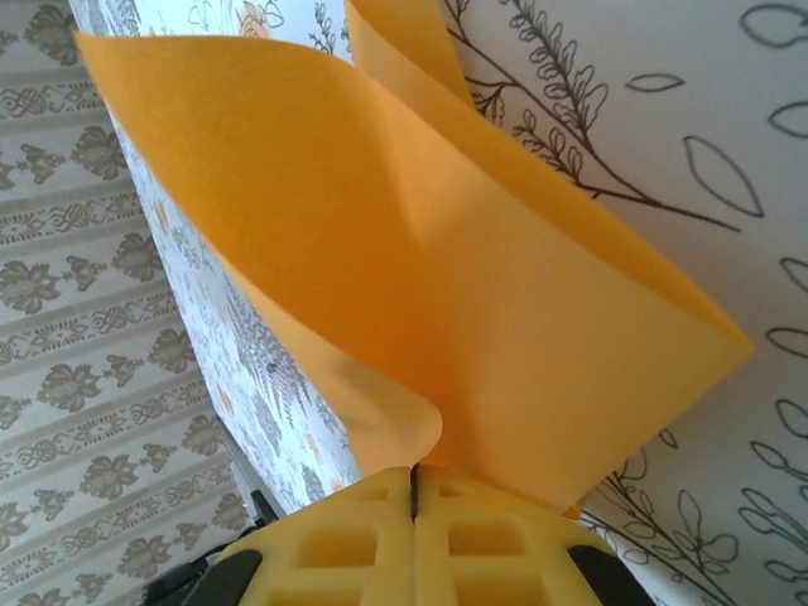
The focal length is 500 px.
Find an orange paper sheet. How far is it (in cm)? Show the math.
Pixel: (489, 331)
Opposite edges: (244, 39), (610, 470)
Size in the image = √((610 − 244)² + (470 − 39)²) = 565 px
Real size ≈ 9.0 cm
Depth = focal length × real size / size in the image = 500 × 9.0 / 565 = 8.0 cm
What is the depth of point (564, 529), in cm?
6.6
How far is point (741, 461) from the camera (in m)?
0.062
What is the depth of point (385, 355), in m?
0.085
